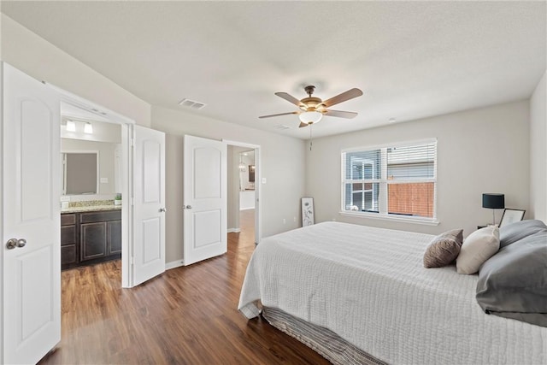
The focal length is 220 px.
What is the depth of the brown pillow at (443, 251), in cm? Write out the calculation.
Endpoints: (426, 248), (461, 248)
Real size ≈ 24.6 cm
Size in the image = 461 - 426 = 35 px
Distance = focal length * real size / size in the image = 220 * 24.6 / 35 = 154.6 cm
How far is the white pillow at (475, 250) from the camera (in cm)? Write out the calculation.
Endpoints: (498, 228), (456, 271)
Real size ≈ 39.9 cm
Size in the image = sqrt((498 - 456)^2 + (271 - 228)^2) = 60 px
Distance = focal length * real size / size in the image = 220 * 39.9 / 60 = 146.3 cm
